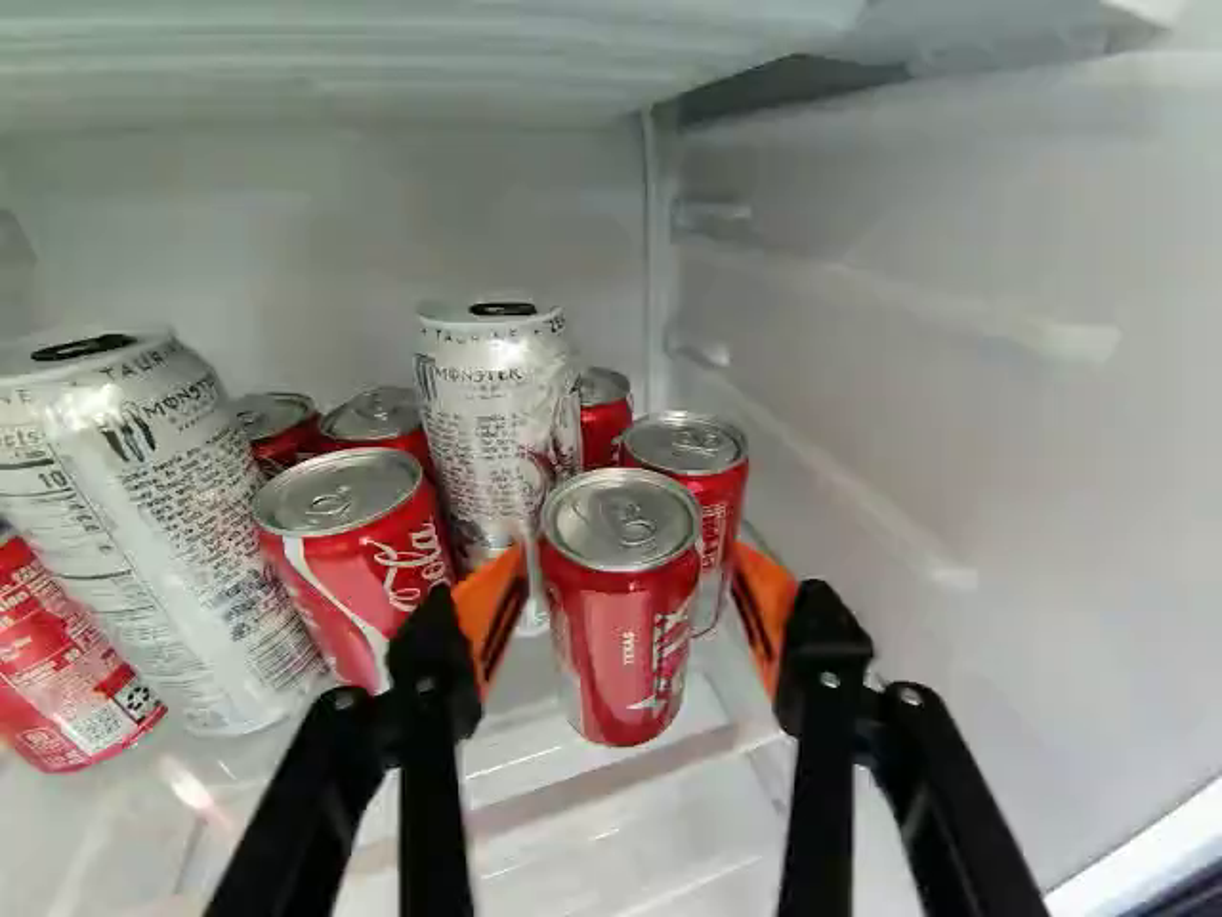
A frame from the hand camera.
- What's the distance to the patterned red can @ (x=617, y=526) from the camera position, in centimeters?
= 15.3
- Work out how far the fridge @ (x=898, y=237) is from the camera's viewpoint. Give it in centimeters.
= 16.7
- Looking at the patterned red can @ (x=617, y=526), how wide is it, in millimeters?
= 47
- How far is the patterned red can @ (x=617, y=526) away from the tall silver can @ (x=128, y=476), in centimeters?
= 14.3
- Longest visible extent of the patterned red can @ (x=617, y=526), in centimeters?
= 11.2
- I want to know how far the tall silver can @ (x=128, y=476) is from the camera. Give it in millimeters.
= 128
